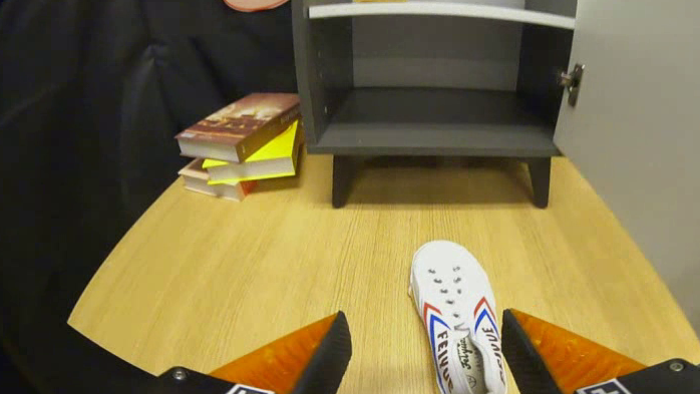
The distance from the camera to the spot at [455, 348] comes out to twenty-three centimetres.
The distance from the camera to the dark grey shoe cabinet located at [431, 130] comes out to forty-three centimetres.
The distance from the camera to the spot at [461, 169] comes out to fifty-five centimetres.
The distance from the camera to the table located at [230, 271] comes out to forty centimetres.
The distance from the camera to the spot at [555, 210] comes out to forty-two centimetres.
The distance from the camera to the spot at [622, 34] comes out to nineteen centimetres.
